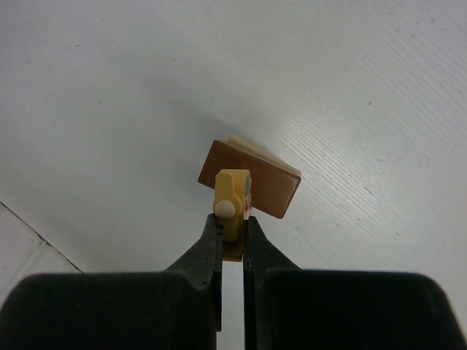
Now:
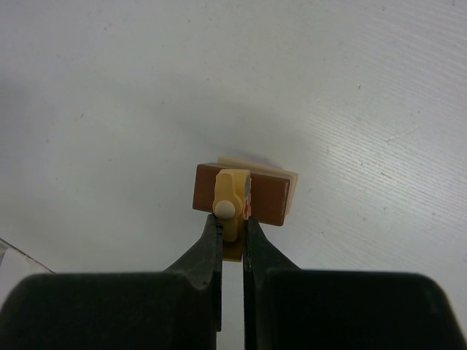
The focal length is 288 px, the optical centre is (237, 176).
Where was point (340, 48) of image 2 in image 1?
[363, 61]
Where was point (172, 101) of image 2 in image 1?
[184, 61]
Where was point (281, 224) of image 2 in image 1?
[281, 217]
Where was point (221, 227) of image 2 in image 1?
on the gripper
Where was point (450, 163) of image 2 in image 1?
[424, 194]
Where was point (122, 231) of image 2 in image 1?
[97, 181]
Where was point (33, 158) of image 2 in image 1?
[6, 76]
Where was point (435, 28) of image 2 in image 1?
[449, 69]
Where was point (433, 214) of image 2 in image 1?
[396, 233]
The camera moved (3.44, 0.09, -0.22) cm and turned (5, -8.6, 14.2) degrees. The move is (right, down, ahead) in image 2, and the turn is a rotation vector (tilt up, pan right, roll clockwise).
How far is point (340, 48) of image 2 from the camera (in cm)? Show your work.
Same point in image 1: (363, 61)
Lens distortion: small
With the camera's turn undone = (363, 61) rotated by (-5, 8.6, -14.2) degrees = (381, 49)
Disparity in x = 381 - 340 = 41 px
Pixels from centre = 381 - 237 = 144 px
Depth = (focal length * move right - pixels from centre * move ahead) / disparity = (288 * 3.44 - 144 * (-0.22)) / 41 = (990.72 - (-31.68)) / 41 = 1022.4 / 41 = 24.9 cm
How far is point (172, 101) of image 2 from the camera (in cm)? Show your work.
Same point in image 1: (184, 61)
Lens distortion: small
With the camera's turn undone = (184, 61) rotated by (-5, 8.6, -14.2) degrees = (206, 102)
Disparity in x = 206 - 172 = 34 px
Pixels from centre = 206 - 237 = -31 px
Depth = (focal length * move right - pixels from centre * move ahead) / disparity = (288 * 3.44 - (-31) * (-0.22)) / 34 = (990.72 - 6.82) / 34 = 983.9 / 34 = 28.9 cm
